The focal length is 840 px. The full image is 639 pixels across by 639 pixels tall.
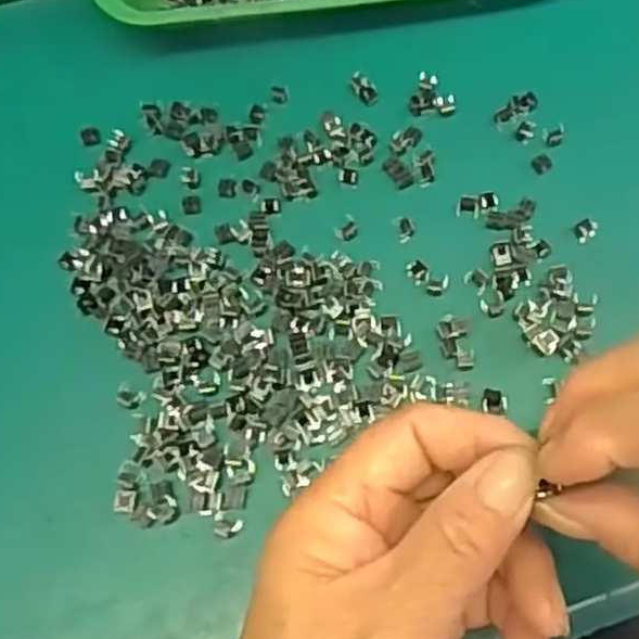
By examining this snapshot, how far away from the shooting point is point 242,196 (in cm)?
32.6

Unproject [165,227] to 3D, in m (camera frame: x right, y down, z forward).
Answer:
(-0.056, -0.035, 0.323)

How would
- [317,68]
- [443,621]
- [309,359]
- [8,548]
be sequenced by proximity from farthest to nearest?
[8,548]
[317,68]
[309,359]
[443,621]

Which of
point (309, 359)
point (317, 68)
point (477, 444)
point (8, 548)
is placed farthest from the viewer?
point (8, 548)

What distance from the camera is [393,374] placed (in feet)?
0.97

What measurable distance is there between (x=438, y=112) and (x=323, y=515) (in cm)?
17.2

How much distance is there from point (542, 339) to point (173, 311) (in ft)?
0.43

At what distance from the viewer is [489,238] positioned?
0.31 metres

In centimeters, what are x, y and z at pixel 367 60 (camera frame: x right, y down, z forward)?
(1.9, -10.4, 33.0)

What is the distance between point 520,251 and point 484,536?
0.12 meters

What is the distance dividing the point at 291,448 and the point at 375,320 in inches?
2.06

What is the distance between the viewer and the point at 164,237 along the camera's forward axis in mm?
321

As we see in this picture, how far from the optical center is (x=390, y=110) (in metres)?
0.33

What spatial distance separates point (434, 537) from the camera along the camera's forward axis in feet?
0.69

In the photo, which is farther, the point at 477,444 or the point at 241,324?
the point at 241,324

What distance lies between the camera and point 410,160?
320 millimetres

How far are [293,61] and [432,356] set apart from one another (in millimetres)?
132

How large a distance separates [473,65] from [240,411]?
16.1 centimetres

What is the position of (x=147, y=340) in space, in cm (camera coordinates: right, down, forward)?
(-5.9, 0.7, 30.9)

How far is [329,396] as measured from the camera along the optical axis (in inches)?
11.66

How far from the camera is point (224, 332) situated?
0.31 metres

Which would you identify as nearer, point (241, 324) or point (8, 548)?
point (241, 324)

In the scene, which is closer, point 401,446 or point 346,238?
point 401,446
